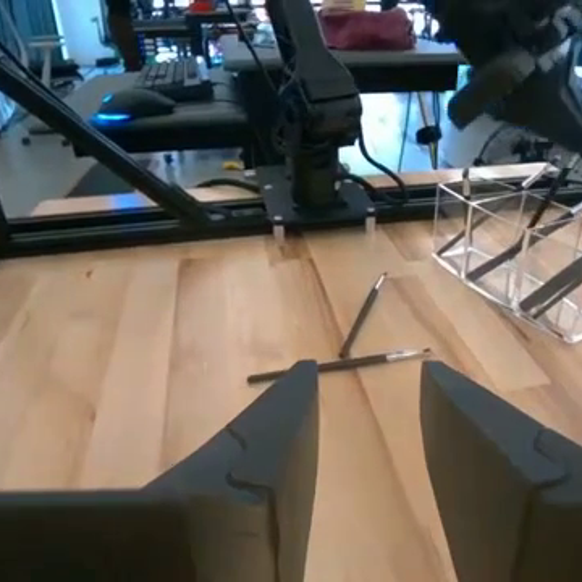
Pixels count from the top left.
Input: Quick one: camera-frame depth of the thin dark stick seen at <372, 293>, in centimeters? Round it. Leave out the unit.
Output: 49
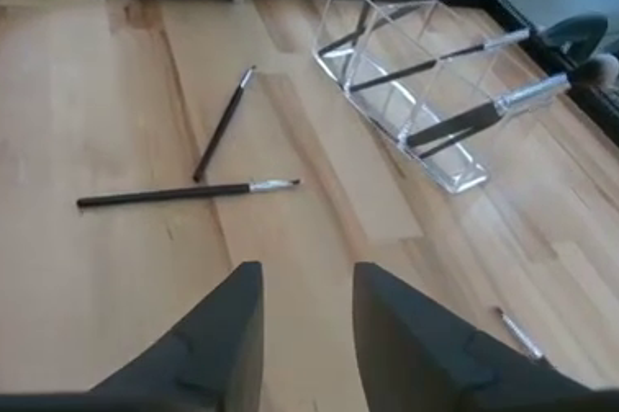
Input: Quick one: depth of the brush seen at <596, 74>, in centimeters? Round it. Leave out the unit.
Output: 32
